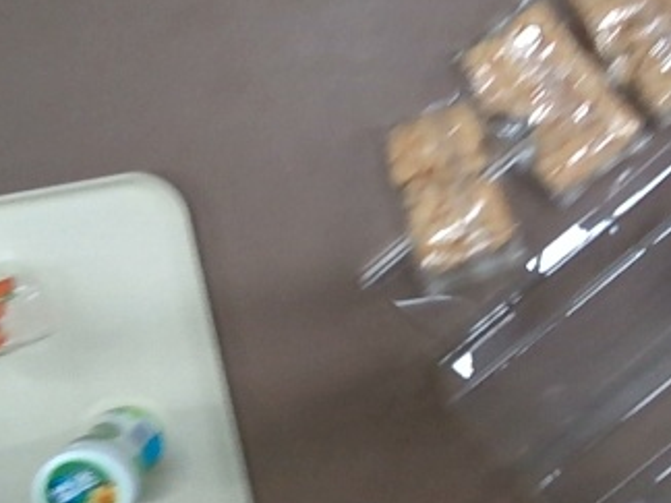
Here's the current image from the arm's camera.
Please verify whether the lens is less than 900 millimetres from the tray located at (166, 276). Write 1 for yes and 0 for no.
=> 1
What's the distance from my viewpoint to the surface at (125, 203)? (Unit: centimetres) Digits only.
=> 54.0
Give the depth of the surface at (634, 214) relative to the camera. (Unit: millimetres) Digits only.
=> 518
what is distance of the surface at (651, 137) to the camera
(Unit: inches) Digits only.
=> 20.1
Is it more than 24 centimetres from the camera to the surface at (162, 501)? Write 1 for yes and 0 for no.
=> 1
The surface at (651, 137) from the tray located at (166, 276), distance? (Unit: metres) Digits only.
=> 0.335
